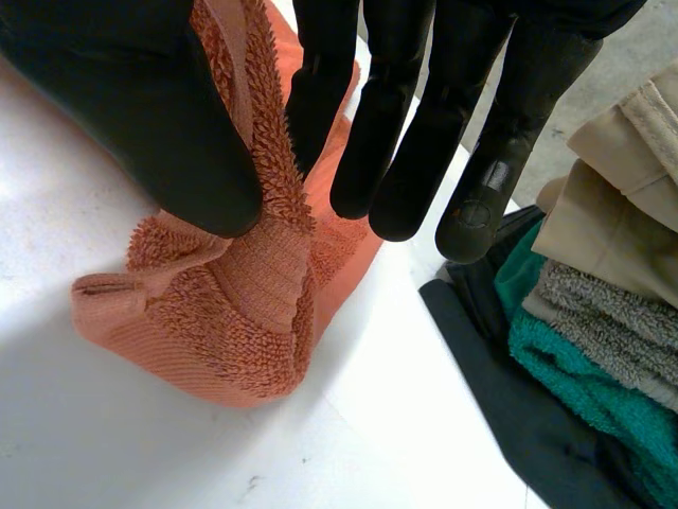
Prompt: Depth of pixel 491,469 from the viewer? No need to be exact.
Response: roughly 237 mm

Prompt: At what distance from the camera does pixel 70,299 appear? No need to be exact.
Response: roughly 151 mm

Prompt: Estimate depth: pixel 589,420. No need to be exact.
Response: roughly 246 mm

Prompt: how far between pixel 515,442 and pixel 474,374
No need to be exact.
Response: roughly 44 mm

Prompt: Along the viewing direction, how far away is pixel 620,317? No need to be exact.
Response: roughly 216 mm

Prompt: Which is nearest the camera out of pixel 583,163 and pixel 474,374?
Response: pixel 583,163

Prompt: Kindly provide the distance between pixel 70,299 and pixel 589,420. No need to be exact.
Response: roughly 278 mm

